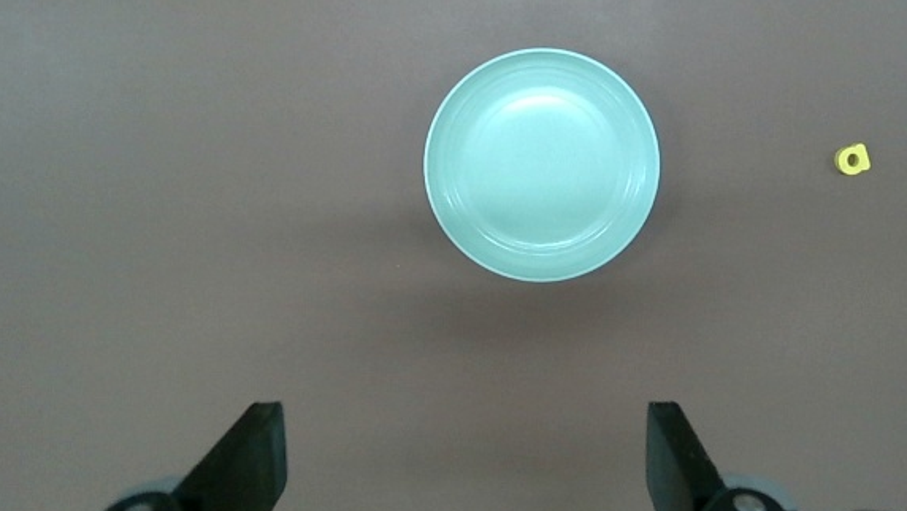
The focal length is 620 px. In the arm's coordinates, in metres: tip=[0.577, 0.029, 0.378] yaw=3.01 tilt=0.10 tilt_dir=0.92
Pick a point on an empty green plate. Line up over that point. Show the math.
Empty green plate: at (544, 165)
Where the gripper would land: (515, 179)
Error right in the picture: about 0.025 m
Error up in the picture: about 0.011 m
Picture right, in the arm's axes = (cos(yaw), sin(yaw)) = (cos(3.01), sin(3.01)) = (-0.991, 0.131)
Picture up, in the arm's axes = (-sin(yaw), cos(yaw)) = (-0.131, -0.991)
Move = error right * picture right + error up * picture up = 0.025 * (-0.991, 0.131) + 0.011 * (-0.131, -0.991) = (-0.026, -0.008) m
New position = tip + move = (0.577, 0.029) + (-0.026, -0.008) = (0.551, 0.021) m
Distance to move = sqrt((-0.026)^2 + (-0.008)^2) = 0.027 m
Lined up before moving (within 0.02 m)? 0.027 >= 0.02, so no
